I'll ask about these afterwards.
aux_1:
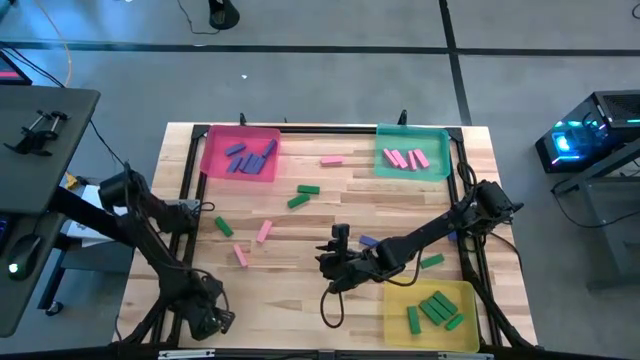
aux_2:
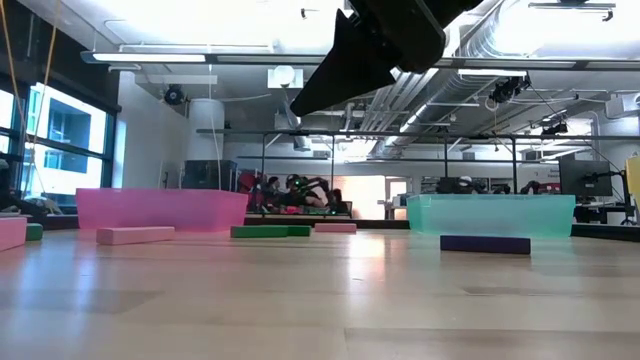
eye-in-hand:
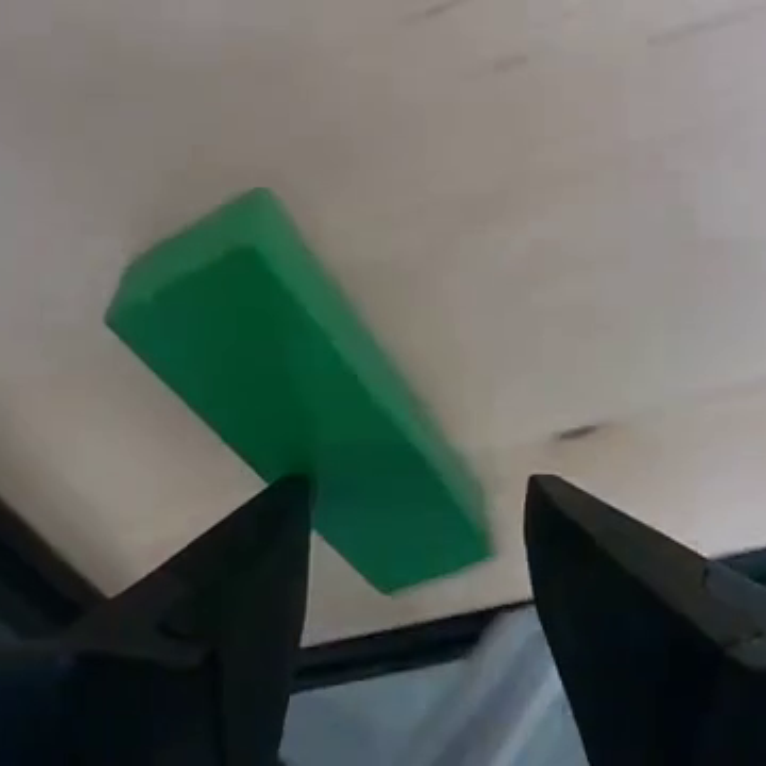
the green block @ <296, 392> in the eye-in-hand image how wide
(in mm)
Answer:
29 mm
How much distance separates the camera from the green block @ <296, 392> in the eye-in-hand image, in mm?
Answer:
105 mm
